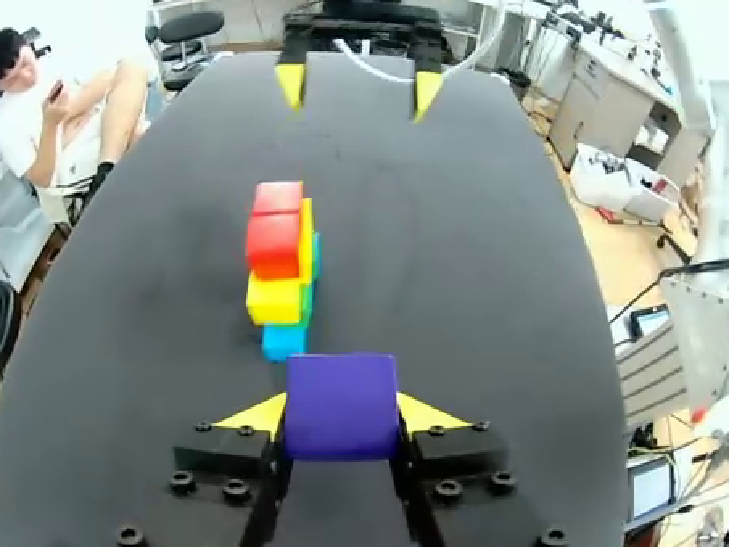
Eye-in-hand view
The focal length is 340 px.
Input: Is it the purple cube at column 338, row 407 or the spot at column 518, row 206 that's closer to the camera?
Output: purple cube at column 338, row 407
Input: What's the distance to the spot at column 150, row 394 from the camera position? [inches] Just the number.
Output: 9.4
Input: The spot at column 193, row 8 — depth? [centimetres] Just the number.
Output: 196.2
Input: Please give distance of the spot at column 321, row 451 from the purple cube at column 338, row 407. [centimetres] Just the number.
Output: 1.4
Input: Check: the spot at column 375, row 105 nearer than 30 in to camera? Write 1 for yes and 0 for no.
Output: 1
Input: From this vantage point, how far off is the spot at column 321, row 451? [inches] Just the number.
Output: 3.3
